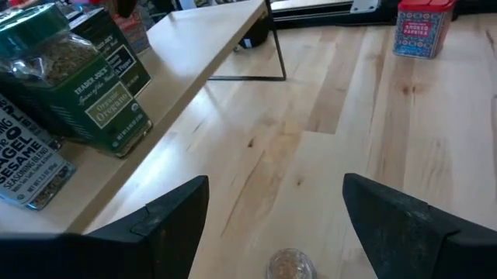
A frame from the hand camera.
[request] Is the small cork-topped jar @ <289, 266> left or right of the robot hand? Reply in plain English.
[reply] The small cork-topped jar @ <289, 266> is positioned to the gripper's right.
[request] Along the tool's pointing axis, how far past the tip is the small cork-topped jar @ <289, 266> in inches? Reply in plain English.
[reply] To be level with the small cork-topped jar @ <289, 266>, the gripper must still advance 2.2 inches.
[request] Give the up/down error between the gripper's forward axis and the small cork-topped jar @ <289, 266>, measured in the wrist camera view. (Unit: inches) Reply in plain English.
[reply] In tool coordinates, the vertical delta from the gripper's pointing axis to the small cork-topped jar @ <289, 266> is 4.1 inches down.
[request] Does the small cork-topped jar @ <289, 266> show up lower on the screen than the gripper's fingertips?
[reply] Yes.
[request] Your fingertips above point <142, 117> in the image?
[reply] No.
